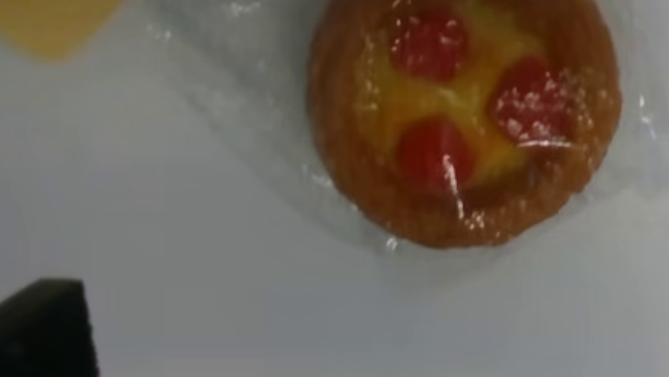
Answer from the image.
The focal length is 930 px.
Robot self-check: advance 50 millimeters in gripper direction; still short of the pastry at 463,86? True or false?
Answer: True
